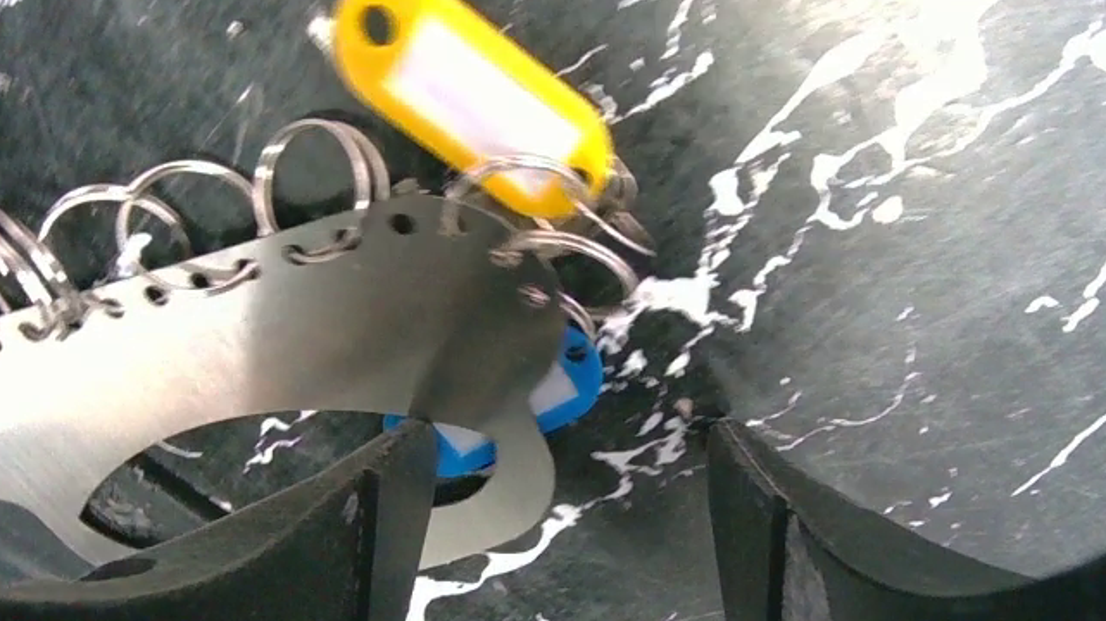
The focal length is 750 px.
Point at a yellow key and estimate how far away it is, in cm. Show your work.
Position in the image: (430, 62)
Edge pixels: (428, 148), (511, 42)
Apparent size = sqrt((511 - 428)^2 + (148 - 42)^2) = 135 px
Actual size: about 2.2 cm
Depth = focal length * actual size / apparent size = 750 * 2.2 / 135 = 12.2 cm
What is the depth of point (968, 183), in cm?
12.6
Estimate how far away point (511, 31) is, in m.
0.118
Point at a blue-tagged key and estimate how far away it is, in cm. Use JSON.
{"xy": [561, 399], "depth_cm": 14.4}
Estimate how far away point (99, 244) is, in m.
0.137
